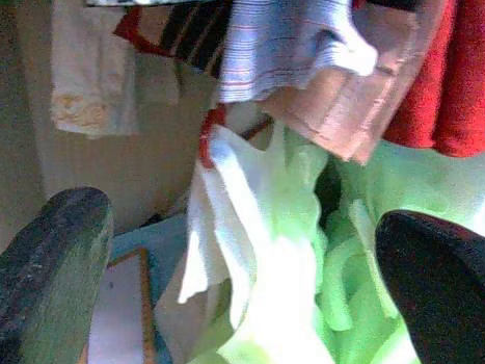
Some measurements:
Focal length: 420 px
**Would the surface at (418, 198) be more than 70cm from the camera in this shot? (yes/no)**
No.

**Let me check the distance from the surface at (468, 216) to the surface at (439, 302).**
30.6cm.

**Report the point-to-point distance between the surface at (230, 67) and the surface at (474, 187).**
24.7cm.

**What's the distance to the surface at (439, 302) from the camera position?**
7.9cm.

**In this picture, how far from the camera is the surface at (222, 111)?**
27.0cm.

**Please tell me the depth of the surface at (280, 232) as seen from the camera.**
31.7cm.

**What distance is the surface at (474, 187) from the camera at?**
34.6cm.

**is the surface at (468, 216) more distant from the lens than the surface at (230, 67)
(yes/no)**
Yes.

